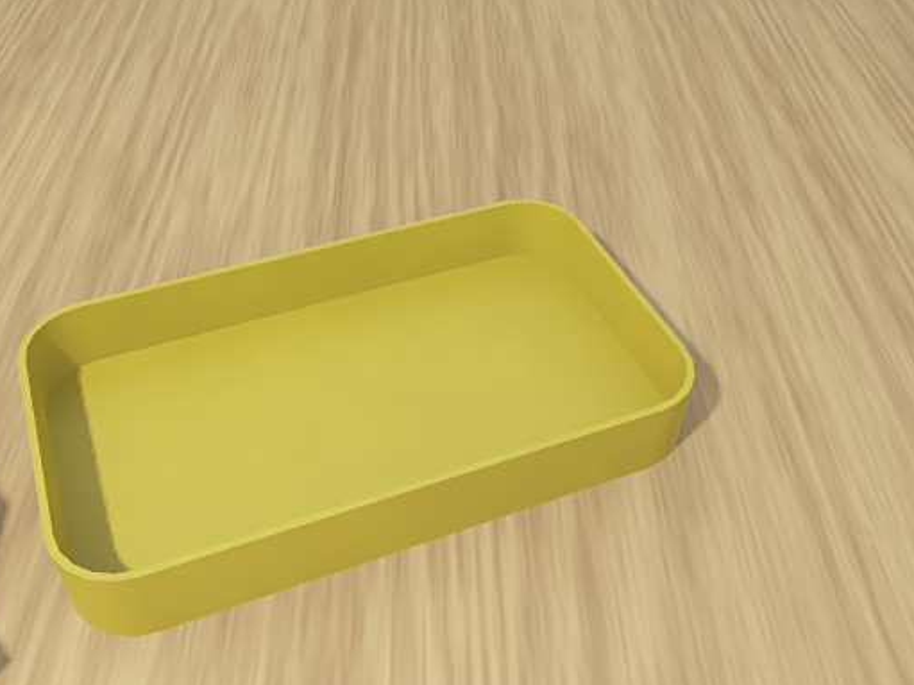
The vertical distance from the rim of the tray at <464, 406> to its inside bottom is 25mm.
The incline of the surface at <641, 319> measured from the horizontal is 89°.
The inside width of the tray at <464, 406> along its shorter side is 106mm.
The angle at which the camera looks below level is 44°.
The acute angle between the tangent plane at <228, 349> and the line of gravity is 90°.
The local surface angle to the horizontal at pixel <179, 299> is 90°.
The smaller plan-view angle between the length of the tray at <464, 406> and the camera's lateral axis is 23°.
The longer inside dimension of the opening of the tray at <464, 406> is 190mm.
